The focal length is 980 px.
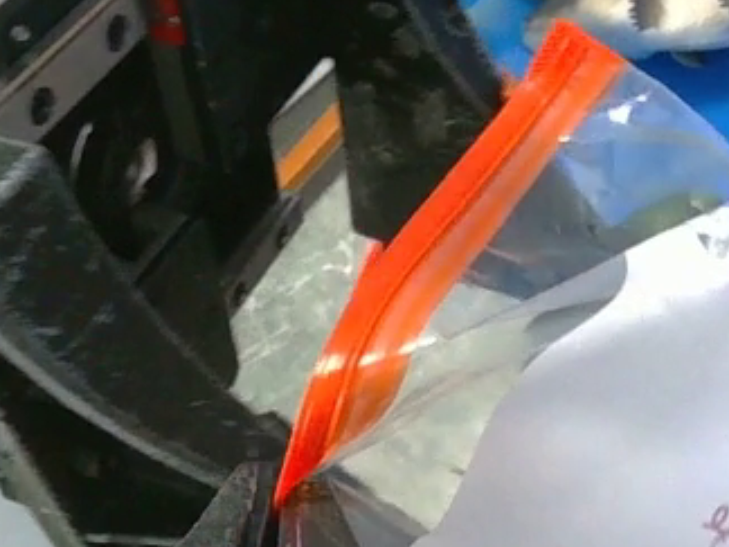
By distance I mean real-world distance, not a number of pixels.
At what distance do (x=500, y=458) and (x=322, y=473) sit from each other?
28 mm

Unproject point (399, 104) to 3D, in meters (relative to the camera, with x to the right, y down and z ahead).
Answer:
(0.007, -0.036, 0.216)

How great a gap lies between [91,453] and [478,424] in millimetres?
65

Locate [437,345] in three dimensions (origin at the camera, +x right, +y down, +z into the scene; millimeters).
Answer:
(11, 11, 148)

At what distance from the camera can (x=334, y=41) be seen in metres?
0.213

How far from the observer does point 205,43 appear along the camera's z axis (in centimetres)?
17.8

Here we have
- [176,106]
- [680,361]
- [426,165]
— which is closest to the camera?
[680,361]

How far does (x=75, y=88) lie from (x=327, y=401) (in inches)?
2.59

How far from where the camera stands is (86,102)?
0.544 ft

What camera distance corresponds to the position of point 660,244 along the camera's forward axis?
159 mm

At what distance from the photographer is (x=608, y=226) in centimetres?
16.1

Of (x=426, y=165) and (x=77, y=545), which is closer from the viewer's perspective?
(x=77, y=545)

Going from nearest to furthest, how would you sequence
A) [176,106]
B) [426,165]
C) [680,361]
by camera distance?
[680,361] < [176,106] < [426,165]

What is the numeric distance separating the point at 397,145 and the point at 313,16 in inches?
1.35

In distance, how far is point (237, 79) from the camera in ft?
0.624

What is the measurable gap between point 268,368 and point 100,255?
1.478ft

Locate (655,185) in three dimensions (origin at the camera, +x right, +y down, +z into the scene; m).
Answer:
(0.048, -0.014, 0.165)

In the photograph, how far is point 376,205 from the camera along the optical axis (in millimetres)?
240

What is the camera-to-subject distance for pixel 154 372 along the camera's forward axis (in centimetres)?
14.6

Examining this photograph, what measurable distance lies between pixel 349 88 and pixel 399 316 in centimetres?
8.7

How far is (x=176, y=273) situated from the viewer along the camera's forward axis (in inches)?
7.47
